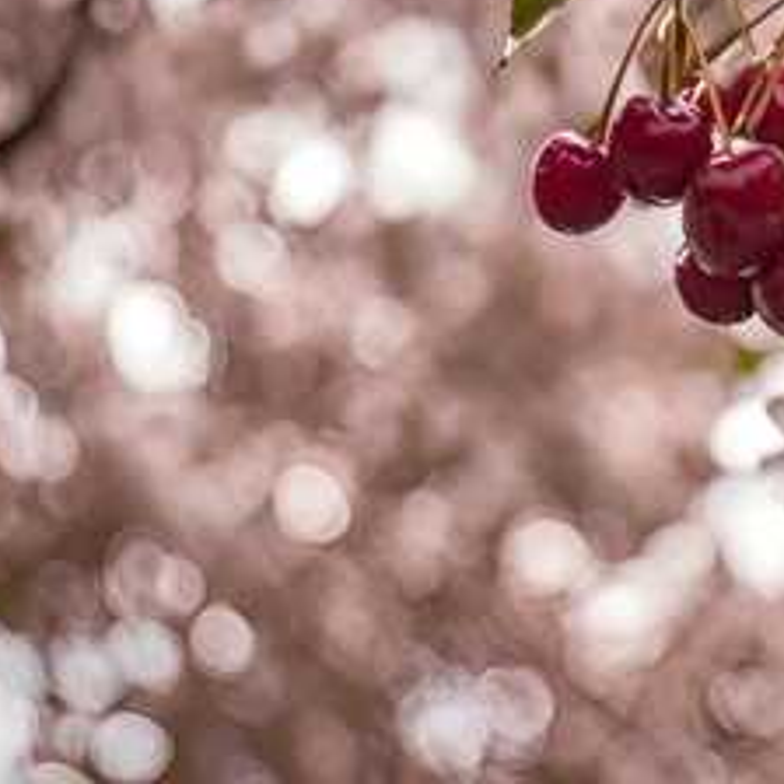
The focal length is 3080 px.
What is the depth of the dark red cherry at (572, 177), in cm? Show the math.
Edge pixels: (574, 131), (574, 235)
True size ≈ 2.2 cm
Size in the image = 235 − 131 = 104 px
Distance from the camera = focal length × true size / size in the image = 3080 × 2.2 / 104 = 65.2 cm
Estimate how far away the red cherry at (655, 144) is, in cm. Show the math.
Edge pixels: (653, 98), (653, 204)
True size ≈ 2.2 cm
Size in the image = 204 − 98 = 106 px
Distance from the camera = focal length × true size / size in the image = 3080 × 2.2 / 106 = 63.9 cm
